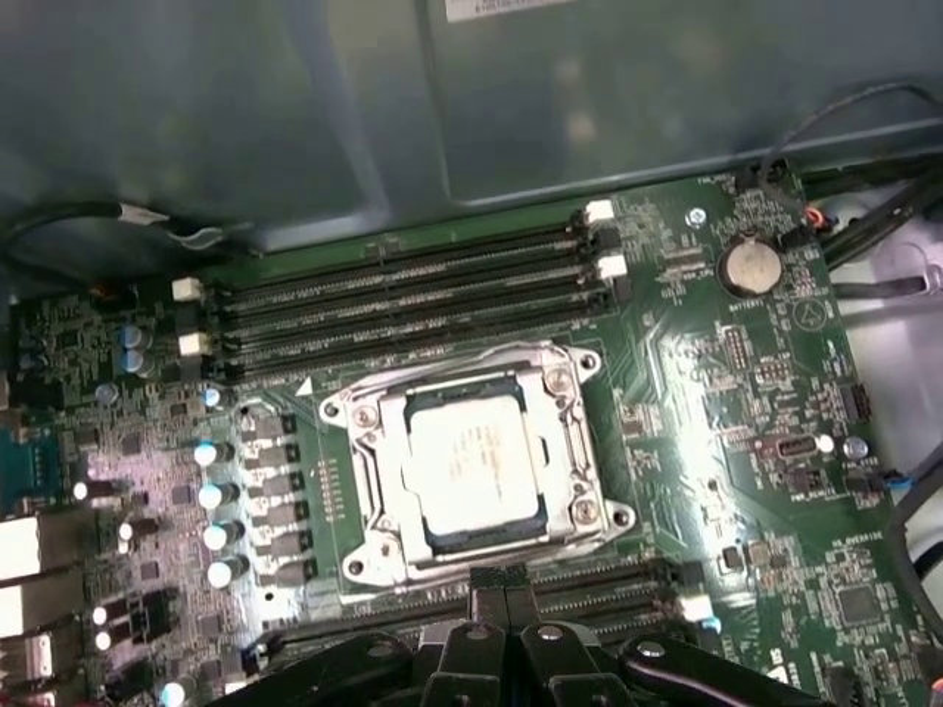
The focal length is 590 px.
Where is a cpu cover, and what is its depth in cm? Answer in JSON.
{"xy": [548, 405], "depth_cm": 20.4}
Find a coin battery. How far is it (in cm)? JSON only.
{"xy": [753, 264], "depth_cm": 21.1}
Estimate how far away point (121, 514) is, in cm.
20.7
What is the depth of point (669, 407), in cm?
21.0
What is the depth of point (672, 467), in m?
0.207
